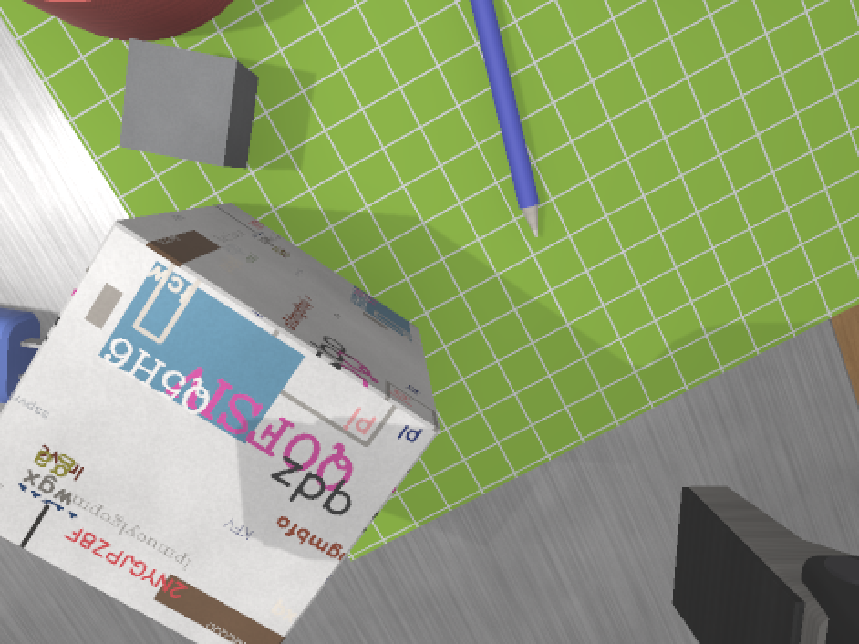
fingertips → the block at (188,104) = 14.7 cm
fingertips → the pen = 17.1 cm
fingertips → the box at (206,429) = 5.7 cm
